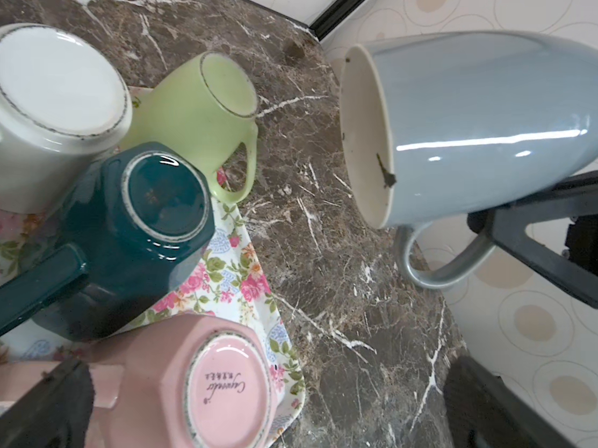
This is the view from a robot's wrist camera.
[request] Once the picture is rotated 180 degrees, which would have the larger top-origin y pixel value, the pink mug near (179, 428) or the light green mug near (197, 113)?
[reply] the light green mug
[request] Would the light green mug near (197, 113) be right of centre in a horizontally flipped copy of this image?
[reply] yes
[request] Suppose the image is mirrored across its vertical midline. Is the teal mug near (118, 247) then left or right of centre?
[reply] right
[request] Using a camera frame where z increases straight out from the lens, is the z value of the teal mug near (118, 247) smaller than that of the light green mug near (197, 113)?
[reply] yes
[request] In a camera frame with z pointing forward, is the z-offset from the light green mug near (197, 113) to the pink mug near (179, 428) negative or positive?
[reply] negative
